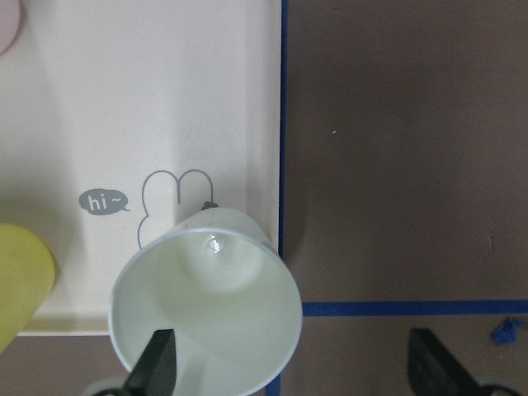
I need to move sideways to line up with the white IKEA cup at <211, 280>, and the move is 4.7 centimetres to the left.
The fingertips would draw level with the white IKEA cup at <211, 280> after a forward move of 7.8 centimetres.
